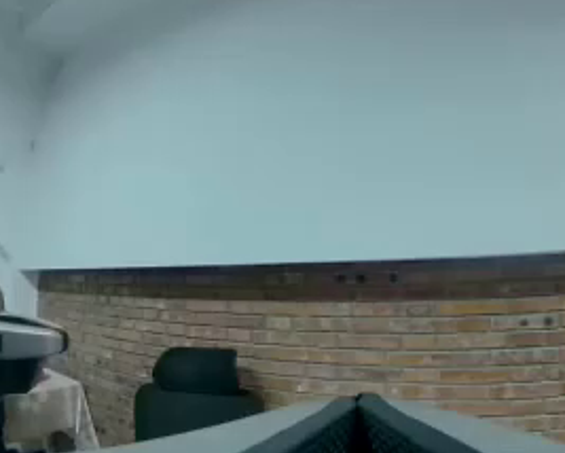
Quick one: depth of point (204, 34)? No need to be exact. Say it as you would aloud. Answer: One hundred sixty-one centimetres
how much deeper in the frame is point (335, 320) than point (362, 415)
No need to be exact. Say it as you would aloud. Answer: One hundred five centimetres
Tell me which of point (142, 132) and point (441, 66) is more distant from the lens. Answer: Point (142, 132)
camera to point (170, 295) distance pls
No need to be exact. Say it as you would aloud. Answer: One hundred fifty-five centimetres
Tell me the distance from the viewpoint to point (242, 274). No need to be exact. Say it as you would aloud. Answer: One hundred thirty-eight centimetres
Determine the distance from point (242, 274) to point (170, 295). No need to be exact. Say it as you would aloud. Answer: Forty-three centimetres
